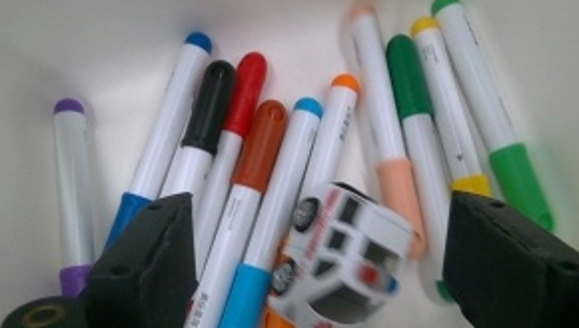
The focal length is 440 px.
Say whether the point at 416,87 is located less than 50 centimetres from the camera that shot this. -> yep
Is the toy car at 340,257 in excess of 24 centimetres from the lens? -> nope
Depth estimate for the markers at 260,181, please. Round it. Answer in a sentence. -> By my estimate, the markers at 260,181 are 21 centimetres from the camera.
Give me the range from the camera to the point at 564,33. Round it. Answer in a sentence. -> In this image, the depth of the point at 564,33 is roughly 18 centimetres.
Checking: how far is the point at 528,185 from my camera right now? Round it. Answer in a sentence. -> In this image, the depth of the point at 528,185 is roughly 20 centimetres.
